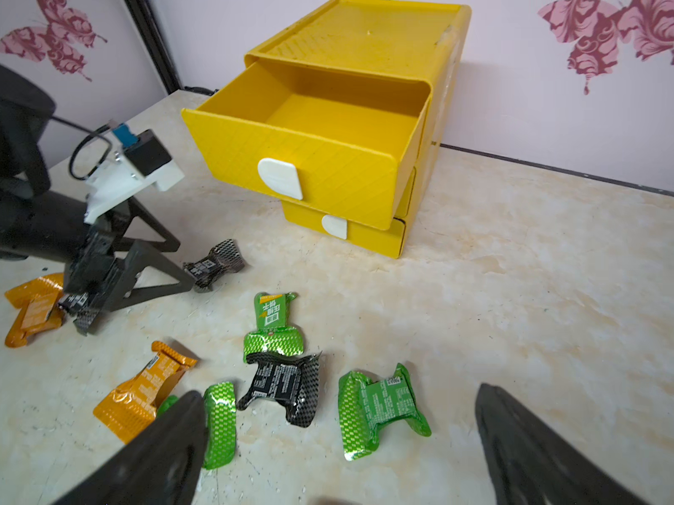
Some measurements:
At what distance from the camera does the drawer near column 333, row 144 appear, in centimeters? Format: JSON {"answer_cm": 18.9}
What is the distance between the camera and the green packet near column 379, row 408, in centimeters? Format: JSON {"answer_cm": 27.8}
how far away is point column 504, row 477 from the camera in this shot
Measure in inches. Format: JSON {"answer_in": 3.4}
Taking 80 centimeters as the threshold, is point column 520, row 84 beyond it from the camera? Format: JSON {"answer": false}
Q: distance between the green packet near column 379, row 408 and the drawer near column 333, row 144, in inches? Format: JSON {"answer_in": 9.1}
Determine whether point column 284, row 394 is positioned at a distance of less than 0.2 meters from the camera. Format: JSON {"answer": false}
